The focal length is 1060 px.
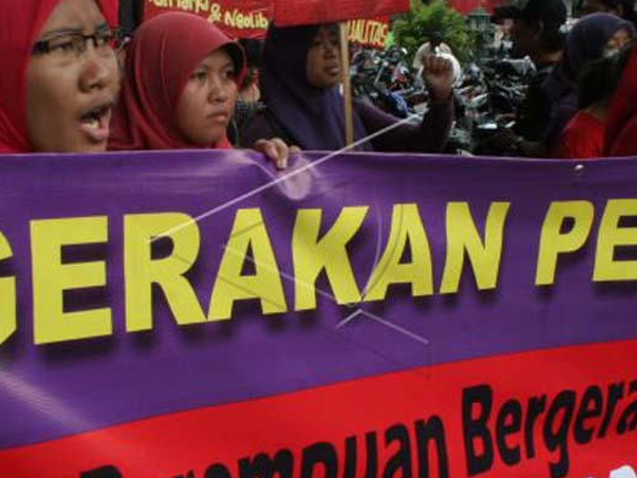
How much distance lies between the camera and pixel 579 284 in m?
2.41

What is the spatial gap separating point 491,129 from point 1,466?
760cm

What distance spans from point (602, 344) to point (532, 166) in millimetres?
446

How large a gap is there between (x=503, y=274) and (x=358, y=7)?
2.34 meters

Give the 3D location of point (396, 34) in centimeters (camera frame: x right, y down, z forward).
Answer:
(205, -536, 2796)

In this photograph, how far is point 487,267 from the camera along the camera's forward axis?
2246mm

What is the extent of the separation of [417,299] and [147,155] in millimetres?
638

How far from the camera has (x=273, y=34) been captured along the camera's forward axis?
435cm

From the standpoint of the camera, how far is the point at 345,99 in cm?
349

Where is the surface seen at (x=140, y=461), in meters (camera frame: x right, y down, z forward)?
(-0.29, 0.37, 1.76)

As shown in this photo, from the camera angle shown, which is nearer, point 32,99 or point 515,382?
point 32,99

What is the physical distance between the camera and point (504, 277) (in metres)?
2.27

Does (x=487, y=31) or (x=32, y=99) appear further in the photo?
(x=487, y=31)

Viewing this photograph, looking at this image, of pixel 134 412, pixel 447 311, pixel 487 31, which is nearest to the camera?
pixel 134 412

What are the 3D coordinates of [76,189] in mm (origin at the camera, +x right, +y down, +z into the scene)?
(-399, -81, 1739)

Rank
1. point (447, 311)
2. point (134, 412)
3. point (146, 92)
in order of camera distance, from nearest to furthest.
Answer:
point (134, 412), point (447, 311), point (146, 92)

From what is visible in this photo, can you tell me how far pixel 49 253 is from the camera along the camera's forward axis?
5.57 ft

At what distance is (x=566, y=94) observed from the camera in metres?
5.32

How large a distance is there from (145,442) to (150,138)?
1270 mm

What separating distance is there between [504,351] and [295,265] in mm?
555

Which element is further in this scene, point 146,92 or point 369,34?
point 369,34

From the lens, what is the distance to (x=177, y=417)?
71.4 inches

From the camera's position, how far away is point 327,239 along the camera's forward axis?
2025 mm
